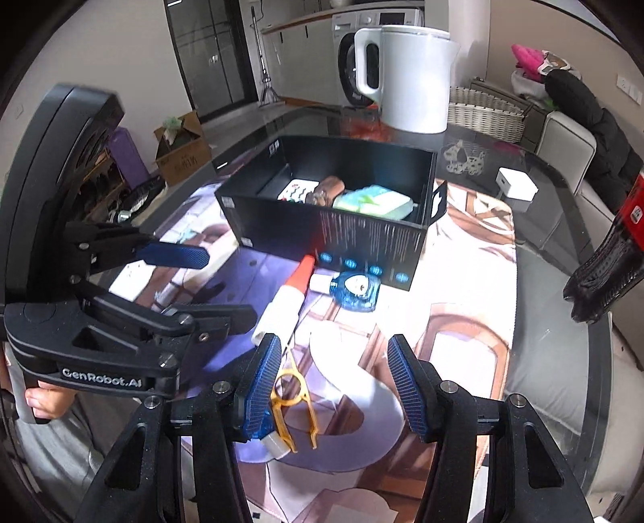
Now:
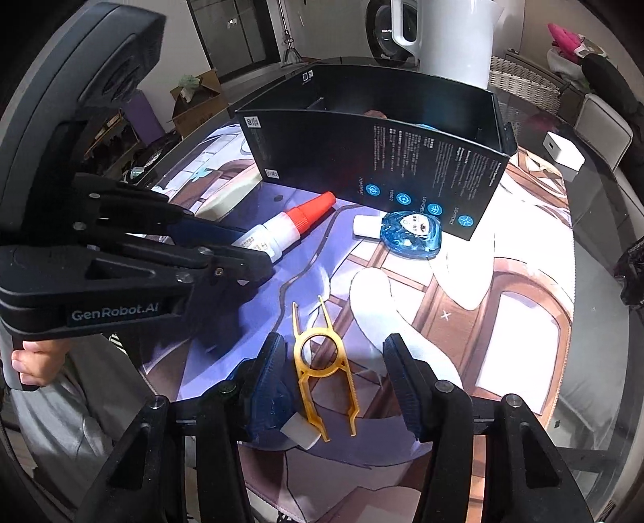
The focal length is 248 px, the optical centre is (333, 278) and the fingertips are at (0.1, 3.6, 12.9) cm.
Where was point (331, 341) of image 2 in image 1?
[296, 379]
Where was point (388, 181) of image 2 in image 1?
[336, 250]
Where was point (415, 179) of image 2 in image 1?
[356, 249]
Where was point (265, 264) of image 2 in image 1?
[248, 320]
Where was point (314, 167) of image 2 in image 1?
[280, 238]
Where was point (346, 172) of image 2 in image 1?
[304, 244]
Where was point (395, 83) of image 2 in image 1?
[350, 150]
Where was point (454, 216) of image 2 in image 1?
[392, 274]
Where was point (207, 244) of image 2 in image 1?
[190, 309]
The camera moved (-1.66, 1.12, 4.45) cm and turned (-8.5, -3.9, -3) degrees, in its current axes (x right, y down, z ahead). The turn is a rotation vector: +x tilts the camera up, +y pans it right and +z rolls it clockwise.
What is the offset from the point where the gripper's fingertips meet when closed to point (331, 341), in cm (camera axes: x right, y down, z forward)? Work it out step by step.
Same point in image 1: (296, 379)
Lens distortion: too large to triangulate
Estimated depth ≈ 13.4 cm
Right of the camera = (x - centre x) * depth / focal length = (331 - 333) * 13.4 / 248 = -0.1 cm
Down from the camera = (y - centre y) * depth / focal length = (341 - 278) * 13.4 / 248 = 3.4 cm
Offset = (right, down, depth) - fingertips = (-0.1, 3.4, 13.4) - (0.1, 3.6, 12.9) = (-0.2, -0.2, 0.5) cm
Between the fingers? maybe
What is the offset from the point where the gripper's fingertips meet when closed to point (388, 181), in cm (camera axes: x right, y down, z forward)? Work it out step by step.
Same point in image 1: (336, 250)
Lens distortion: too large to triangulate
Estimated depth ≈ 14.3 cm
Right of the camera ≈ 3.4 cm
Down from the camera ≈ -6.1 cm
Offset = (right, down, depth) - fingertips = (3.4, -6.1, 14.3) - (0.1, 3.6, 12.9) = (3.3, -9.7, 1.4) cm
Between the fingers? no
